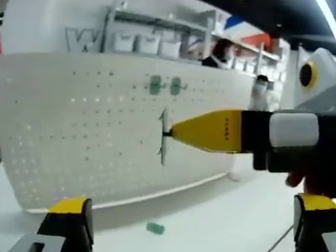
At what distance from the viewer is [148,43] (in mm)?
2089

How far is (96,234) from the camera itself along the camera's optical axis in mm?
332

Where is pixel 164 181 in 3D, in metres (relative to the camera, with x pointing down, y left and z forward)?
(0.158, 0.012, 0.494)

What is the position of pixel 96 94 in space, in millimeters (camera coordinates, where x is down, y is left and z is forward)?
(-59, 143, 332)

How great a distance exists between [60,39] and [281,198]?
2952mm

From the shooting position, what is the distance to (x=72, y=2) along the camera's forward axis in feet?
6.325

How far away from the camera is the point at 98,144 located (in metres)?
0.368

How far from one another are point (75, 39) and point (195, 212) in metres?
2.717

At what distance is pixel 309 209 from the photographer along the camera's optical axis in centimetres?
6.8

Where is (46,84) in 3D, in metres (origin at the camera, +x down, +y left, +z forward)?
(-0.072, 0.232, 0.276)

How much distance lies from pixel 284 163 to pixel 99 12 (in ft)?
9.655

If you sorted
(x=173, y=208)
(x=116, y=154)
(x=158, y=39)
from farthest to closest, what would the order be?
(x=158, y=39)
(x=173, y=208)
(x=116, y=154)

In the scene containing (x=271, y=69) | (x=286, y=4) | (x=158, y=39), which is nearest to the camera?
(x=158, y=39)

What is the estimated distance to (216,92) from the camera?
0.479m

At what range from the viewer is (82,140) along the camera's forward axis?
34.8 centimetres

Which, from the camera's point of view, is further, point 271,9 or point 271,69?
point 271,69

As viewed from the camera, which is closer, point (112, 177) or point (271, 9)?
point (112, 177)

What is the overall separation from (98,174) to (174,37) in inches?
115.40

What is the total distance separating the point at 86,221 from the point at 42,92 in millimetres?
300

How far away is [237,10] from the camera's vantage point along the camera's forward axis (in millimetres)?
2994

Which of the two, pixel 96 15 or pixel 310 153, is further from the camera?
pixel 96 15

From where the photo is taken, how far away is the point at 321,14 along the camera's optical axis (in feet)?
6.945

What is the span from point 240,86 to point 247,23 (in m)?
4.111
